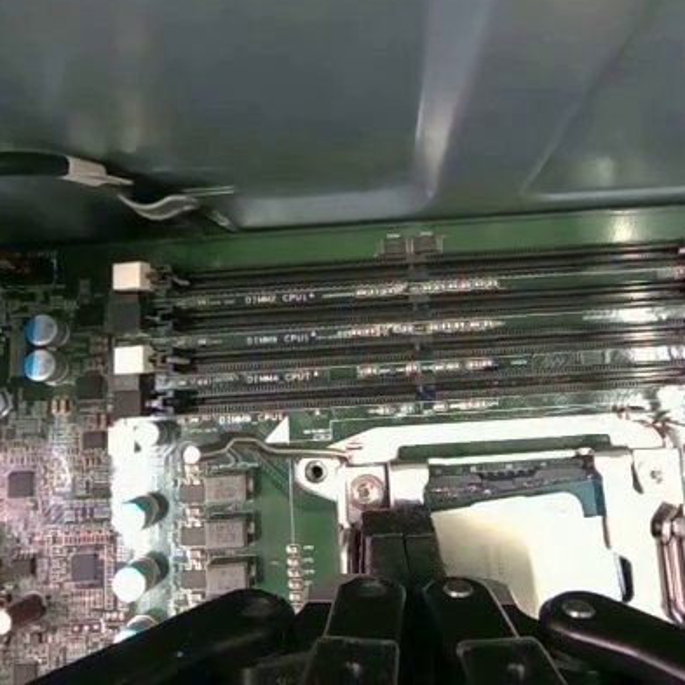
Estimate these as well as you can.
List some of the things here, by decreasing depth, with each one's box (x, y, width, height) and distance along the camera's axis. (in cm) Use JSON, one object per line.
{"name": "silver cylindrical capacitor", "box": [24, 314, 46, 35], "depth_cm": 17.3}
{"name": "silver cylindrical capacitor", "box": [24, 349, 46, 36], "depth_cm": 17.1}
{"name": "silver cylindrical capacitor", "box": [132, 420, 44, 30], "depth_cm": 16.8}
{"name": "silver cylindrical capacitor", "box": [113, 612, 46, 31], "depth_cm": 16.6}
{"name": "silver cylindrical capacitor", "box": [112, 493, 55, 42], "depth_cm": 16.4}
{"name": "silver cylindrical capacitor", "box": [112, 553, 55, 50], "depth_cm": 16.1}

